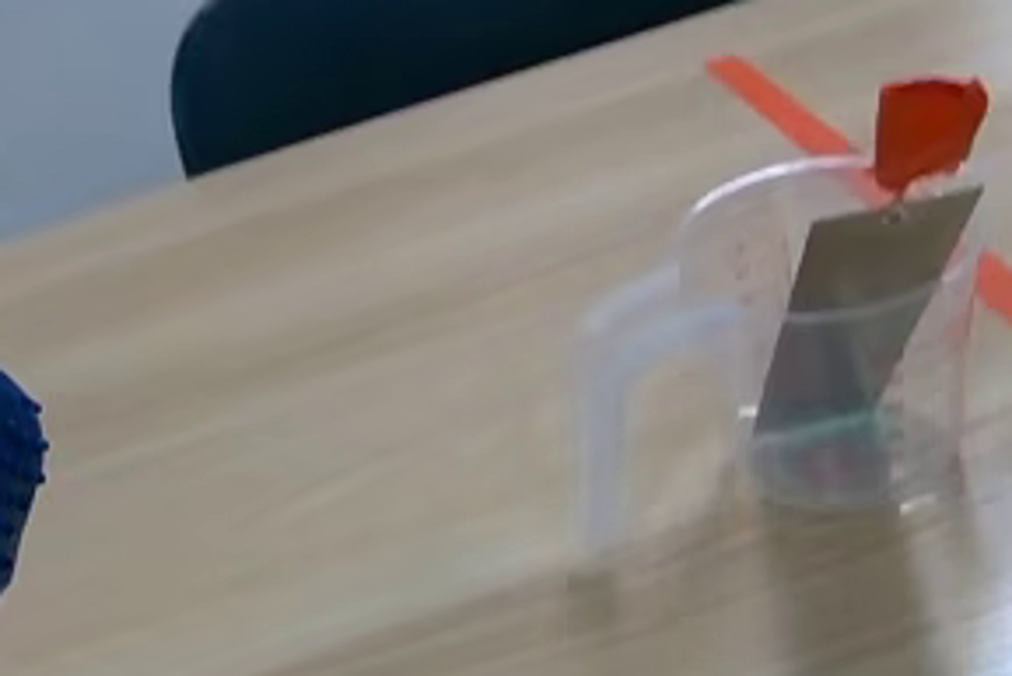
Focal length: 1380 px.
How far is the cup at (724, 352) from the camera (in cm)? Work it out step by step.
Real span ≈ 11.1 cm
Edges: (578, 356), (963, 347)
Span in the image = √((963 - 578)² + (356 - 347)²) = 385 px
Distance = focal length × real span / span in the image = 1380 × 11.1 / 385 = 39.8 cm
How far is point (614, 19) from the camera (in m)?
0.82
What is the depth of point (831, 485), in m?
0.42
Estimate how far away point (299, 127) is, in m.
0.78
